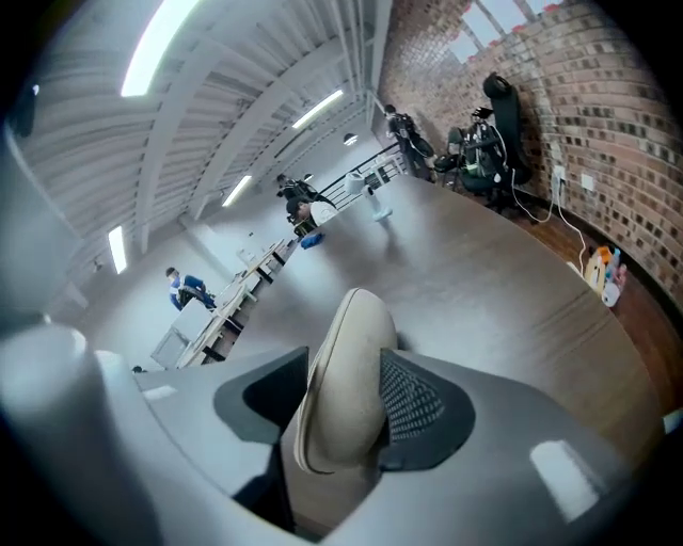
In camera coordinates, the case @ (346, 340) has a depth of 11.9 cm.
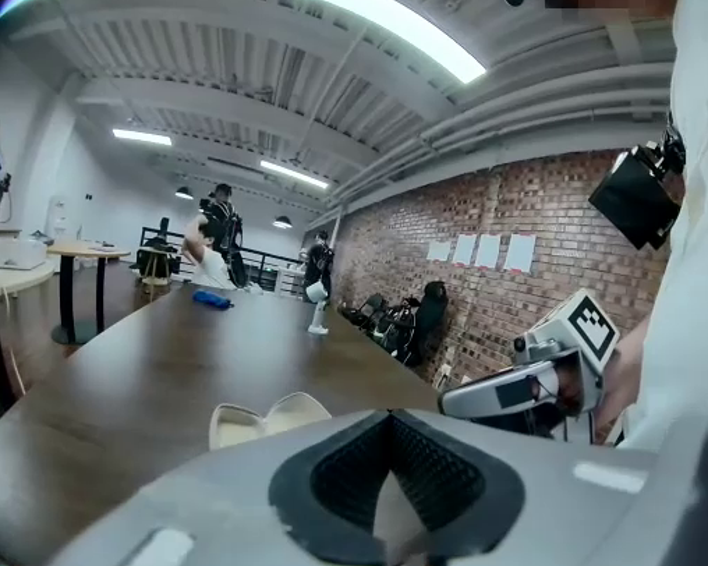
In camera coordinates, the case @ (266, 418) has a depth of 26.8 cm.
